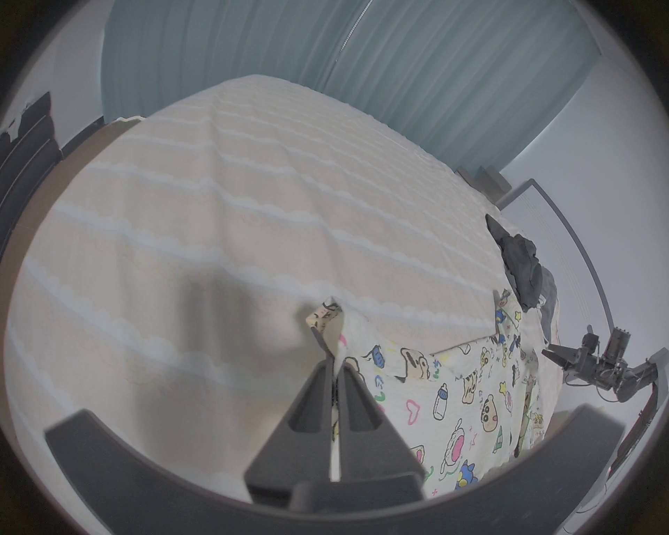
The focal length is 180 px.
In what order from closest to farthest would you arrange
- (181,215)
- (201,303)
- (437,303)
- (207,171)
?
1. (201,303)
2. (181,215)
3. (207,171)
4. (437,303)

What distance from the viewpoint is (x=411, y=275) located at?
0.740 ft

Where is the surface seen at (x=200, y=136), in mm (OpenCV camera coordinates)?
(-199, -195, 192)

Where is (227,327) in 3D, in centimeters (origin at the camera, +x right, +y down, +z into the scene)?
(-7.4, 4.2, 11.1)

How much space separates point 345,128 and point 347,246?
0.449 metres

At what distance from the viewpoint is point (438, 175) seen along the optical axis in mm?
642

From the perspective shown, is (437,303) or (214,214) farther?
(437,303)

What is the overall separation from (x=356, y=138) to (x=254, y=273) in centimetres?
47.6

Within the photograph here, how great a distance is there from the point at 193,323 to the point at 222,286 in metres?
0.034

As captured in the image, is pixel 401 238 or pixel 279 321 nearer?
pixel 279 321

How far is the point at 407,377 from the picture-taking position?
0.477 feet

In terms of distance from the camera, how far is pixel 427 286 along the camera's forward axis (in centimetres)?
23.0

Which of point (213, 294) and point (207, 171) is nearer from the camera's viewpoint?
point (213, 294)

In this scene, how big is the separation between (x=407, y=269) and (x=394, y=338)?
9.8cm

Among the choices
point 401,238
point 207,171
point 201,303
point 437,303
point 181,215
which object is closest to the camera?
point 201,303

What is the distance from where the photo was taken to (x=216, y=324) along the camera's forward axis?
109mm

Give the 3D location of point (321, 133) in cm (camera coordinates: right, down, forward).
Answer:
(-2.9, -29.7, 34.5)

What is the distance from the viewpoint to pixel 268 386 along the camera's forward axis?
104 mm

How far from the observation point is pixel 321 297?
154 mm

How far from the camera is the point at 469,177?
1275 mm

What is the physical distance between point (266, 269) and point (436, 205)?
44.8cm

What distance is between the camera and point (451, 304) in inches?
9.33

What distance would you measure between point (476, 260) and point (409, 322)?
33.4cm
